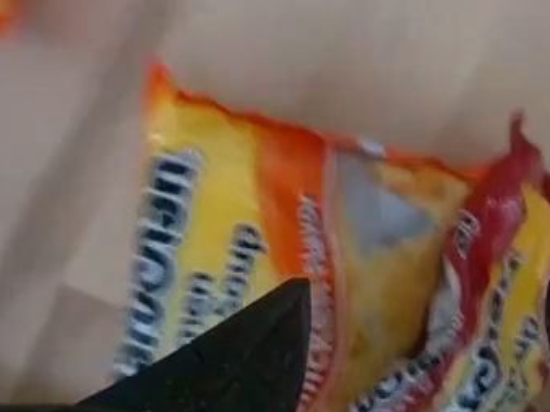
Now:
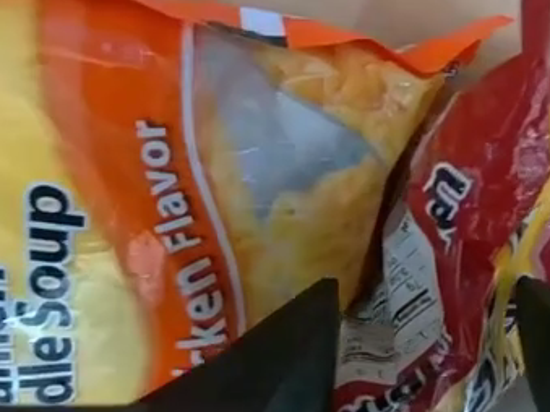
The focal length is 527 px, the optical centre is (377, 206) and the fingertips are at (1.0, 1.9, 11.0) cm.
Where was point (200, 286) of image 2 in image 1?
[321, 302]
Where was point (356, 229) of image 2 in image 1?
[422, 285]
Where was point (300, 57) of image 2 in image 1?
[394, 168]
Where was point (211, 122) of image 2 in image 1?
[339, 199]
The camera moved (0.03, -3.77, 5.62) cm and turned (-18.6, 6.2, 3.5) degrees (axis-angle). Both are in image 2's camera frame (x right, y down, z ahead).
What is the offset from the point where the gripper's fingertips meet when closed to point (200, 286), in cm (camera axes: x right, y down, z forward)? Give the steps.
Match in image 1: (321, 302)
Lens distortion: small
Corrected for the turn = (321, 302) rotated by (18.6, -6.2, -3.5) degrees = (263, 135)
Disparity in y = 135 - 286 = -151 px
Pixels from centre = 135 - 206 = -71 px
Depth = (focal length · move down - pixels from centre · move ahead) / disparity = (527 · (-3.77) - (-71) · 5.62) / (-151) = (-1986.79 - (-399.02)) / (-151) = -1587.77 / (-151) = 10.5 cm
Right of the camera = (x - centre x) · depth / focal length = (200 - 377) · 10.5 / 527 = -3.5 cm
Down from the camera = (y - centre y) · depth / focal length = (286 - 206) · 10.5 / 527 = 1.6 cm
Offset = (right, down, depth) - fingertips = (-3.5, 1.6, 10.5) - (1.0, 1.9, 11.0) = (-4.5, -0.3, -0.5) cm
Is that point where the fingertips would close? maybe
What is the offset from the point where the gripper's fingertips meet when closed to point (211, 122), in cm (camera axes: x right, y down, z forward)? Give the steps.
Match in image 1: (339, 199)
Lens distortion: small
Corrected for the turn = (339, 199) rotated by (18.6, -6.2, -3.5) degrees = (271, 24)
Disparity in y = 24 - 122 = -98 px
Pixels from centre = 24 - 206 = -182 px
Depth = (focal length · move down - pixels from centre · move ahead) / disparity = (527 · (-3.77) - (-182) · 5.62) / (-98) = (-1986.79 - (-1022.84)) / (-98) = -963.95 / (-98) = 9.8 cm
Right of the camera = (x - centre x) · depth / focal length = (211 - 377) · 9.8 / 527 = -3.1 cm
Down from the camera = (y - centre y) · depth / focal length = (122 - 206) · 9.8 / 527 = -1.6 cm
Offset = (right, down, depth) - fingertips = (-3.1, -1.6, 9.8) - (1.0, 1.9, 11.0) = (-4.1, -3.5, -1.2) cm
Is that point where the fingertips would close? no
